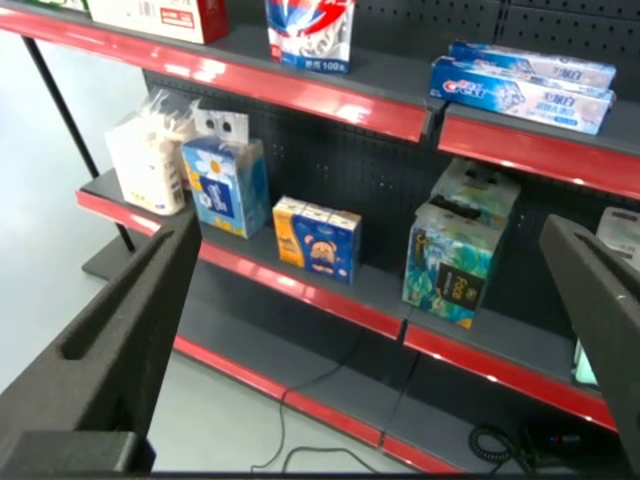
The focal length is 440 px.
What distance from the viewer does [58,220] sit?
163.1 cm

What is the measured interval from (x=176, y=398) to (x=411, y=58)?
964mm

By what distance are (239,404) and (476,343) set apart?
64.6 centimetres

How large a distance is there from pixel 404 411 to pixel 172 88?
2.999 feet

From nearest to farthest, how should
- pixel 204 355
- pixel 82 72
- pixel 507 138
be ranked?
pixel 507 138 < pixel 204 355 < pixel 82 72

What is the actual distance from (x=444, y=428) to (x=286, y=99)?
784 mm

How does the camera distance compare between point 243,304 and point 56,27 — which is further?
point 243,304

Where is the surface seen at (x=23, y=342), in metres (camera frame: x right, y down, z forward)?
(-0.828, 0.286, 1.267)

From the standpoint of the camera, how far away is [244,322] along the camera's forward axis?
1.172 metres

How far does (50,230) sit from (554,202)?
1603mm

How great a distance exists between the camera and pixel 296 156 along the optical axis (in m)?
0.958

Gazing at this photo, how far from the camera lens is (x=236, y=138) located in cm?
81.5

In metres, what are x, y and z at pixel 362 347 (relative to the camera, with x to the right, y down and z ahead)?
(0.109, 0.272, 1.107)

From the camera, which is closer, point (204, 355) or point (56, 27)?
point (56, 27)

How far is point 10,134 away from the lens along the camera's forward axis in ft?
6.664

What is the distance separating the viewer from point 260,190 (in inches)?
34.98

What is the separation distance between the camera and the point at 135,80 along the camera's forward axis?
2.376 metres

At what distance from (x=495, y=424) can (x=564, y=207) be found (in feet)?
1.714

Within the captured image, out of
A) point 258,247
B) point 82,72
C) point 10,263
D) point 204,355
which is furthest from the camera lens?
point 82,72

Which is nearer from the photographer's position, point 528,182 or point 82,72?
point 528,182

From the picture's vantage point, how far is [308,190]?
3.243 feet

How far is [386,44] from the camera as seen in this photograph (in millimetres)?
664

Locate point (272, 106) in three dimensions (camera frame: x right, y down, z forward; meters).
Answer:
(-0.095, -0.277, 0.919)
